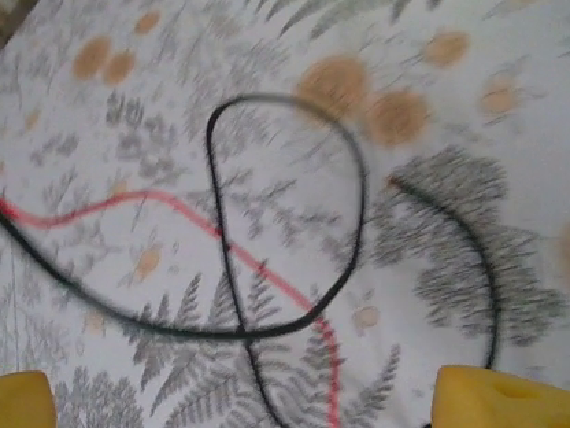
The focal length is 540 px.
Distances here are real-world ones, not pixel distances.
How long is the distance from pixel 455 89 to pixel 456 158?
1.32 inches

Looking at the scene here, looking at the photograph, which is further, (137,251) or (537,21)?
(137,251)

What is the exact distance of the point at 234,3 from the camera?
333 mm

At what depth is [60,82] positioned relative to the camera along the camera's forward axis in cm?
39.9

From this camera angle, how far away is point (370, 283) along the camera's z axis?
0.222 meters

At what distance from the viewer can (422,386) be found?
0.198 meters

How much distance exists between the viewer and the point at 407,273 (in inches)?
8.51

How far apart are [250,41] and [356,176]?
12.1 centimetres

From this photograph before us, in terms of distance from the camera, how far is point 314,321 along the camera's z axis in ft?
0.743

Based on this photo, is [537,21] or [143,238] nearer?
[537,21]

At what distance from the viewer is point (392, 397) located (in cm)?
20.1

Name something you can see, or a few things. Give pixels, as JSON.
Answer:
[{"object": "red cable", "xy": [244, 255]}]

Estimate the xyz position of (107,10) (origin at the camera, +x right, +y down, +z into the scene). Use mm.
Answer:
(-141, -162, 407)

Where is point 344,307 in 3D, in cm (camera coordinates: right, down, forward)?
(2.4, 3.8, 22.3)

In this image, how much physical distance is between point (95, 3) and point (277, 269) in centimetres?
30.8

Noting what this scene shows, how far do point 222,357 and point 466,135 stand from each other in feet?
0.464

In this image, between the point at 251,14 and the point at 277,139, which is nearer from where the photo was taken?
the point at 277,139

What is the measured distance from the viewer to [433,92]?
24.1 centimetres
